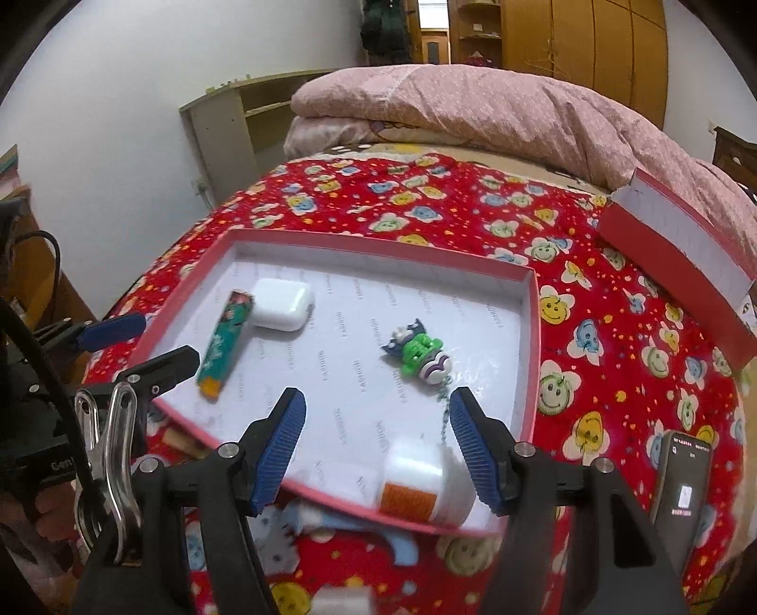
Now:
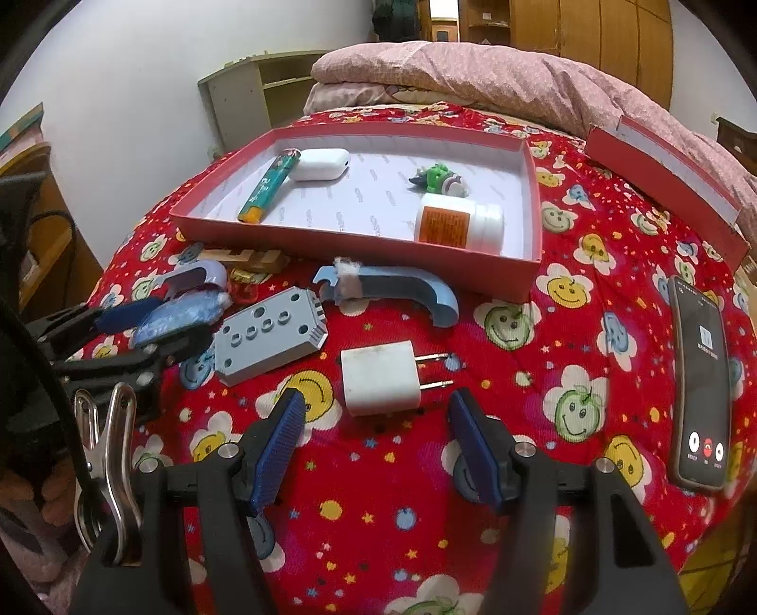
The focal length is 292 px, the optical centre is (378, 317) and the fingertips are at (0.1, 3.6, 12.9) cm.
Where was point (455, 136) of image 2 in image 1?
[443, 259]
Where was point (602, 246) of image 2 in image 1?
[599, 427]
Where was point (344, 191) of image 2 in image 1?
[307, 355]
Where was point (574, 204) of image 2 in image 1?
[580, 358]
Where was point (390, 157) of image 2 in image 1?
[364, 285]
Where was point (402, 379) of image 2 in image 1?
out of view
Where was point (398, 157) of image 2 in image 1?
[374, 286]
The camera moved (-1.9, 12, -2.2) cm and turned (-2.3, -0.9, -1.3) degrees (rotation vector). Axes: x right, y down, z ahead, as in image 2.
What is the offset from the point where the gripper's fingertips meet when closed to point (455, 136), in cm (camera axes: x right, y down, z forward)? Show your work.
In image 1: (443, 259)
Lens distortion: too large to triangulate
Estimated depth ~ 22.7 cm
Right of the camera ~ 7.2 cm
Down from the camera ~ -16.9 cm
From the fingertips = (right, down, depth) - fingertips = (7.2, -16.9, 22.7) - (0.1, 3.6, 12.9) = (7.1, -20.5, 9.8) cm
Would closing now pinch that exact spot? no
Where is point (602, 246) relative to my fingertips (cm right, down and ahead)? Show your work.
In image 1: (599, 427)
Lens distortion: too large to triangulate
Estimated depth ~ 16.2 cm
Right of the camera ~ 16.4 cm
Down from the camera ~ -5.2 cm
From the fingertips = (right, down, depth) - fingertips = (16.4, -5.2, 16.2) - (0.1, 3.6, 12.9) = (16.3, -8.8, 3.3) cm
Would closing now pinch that exact spot? no
